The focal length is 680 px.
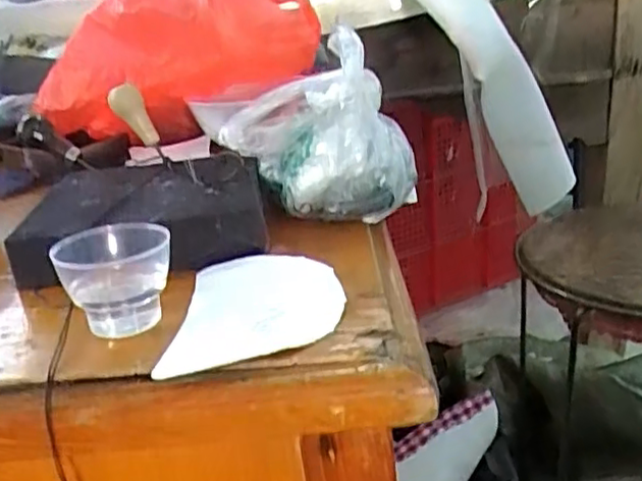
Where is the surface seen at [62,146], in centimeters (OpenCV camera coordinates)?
(-18.5, -6.7, 48.8)

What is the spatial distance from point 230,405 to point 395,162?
206mm

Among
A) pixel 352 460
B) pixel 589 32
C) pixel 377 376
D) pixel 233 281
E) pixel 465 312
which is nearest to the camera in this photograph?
pixel 377 376

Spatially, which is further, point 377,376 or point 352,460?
point 352,460

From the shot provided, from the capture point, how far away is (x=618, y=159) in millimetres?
965

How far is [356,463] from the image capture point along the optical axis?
12.98 inches

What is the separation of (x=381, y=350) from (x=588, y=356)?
2.656 feet

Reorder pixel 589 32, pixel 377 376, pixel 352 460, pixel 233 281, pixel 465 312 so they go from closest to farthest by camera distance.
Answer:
pixel 377 376, pixel 352 460, pixel 233 281, pixel 589 32, pixel 465 312

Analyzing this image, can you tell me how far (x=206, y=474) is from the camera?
31.3 cm

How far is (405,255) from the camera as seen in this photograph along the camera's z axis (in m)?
1.368

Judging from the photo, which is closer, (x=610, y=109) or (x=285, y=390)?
(x=285, y=390)

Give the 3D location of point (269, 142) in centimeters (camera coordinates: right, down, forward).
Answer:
(-3.4, -6.5, 44.9)

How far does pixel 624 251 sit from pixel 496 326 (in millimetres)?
652

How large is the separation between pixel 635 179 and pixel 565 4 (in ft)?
0.937

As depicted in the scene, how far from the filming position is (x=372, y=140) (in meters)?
0.417

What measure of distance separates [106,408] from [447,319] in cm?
111.3

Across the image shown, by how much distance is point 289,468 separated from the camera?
0.315 meters

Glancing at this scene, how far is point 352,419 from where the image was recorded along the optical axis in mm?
296

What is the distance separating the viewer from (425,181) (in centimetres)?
127.1

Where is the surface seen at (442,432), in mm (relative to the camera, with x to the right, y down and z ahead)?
(144, 228, 811)

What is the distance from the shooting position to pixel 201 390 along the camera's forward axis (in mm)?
297

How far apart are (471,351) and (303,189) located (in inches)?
25.27

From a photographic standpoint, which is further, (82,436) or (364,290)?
(364,290)
